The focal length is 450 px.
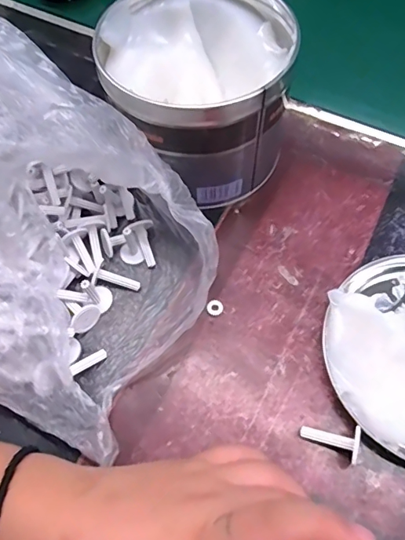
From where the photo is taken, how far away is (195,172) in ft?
1.034

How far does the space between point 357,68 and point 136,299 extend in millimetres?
554

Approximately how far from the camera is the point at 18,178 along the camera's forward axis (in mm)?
278

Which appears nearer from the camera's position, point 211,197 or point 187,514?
point 187,514

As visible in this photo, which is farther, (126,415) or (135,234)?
(135,234)

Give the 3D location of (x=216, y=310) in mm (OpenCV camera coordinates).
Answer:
(9, 27, 300)

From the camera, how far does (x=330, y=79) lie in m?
0.672

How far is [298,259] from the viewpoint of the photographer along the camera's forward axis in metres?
0.317

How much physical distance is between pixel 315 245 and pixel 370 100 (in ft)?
1.666

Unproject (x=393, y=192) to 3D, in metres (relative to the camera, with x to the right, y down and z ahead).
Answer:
(0.144, -0.059, 0.341)

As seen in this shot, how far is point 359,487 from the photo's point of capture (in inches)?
10.09

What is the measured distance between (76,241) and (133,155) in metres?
0.090

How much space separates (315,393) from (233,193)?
5.76 inches

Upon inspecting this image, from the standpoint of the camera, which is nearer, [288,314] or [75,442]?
[75,442]

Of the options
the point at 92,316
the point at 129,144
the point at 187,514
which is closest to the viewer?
the point at 187,514

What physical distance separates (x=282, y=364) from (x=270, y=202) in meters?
0.123

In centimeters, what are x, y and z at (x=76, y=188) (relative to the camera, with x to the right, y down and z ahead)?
(-9.1, -5.9, 31.8)

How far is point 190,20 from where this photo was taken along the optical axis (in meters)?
0.320

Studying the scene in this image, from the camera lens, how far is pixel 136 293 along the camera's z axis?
0.308 metres

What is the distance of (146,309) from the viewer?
0.990 feet

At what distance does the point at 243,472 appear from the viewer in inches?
9.05

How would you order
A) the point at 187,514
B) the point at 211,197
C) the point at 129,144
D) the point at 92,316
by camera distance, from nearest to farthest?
the point at 187,514
the point at 129,144
the point at 92,316
the point at 211,197

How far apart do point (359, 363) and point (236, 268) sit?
99 mm
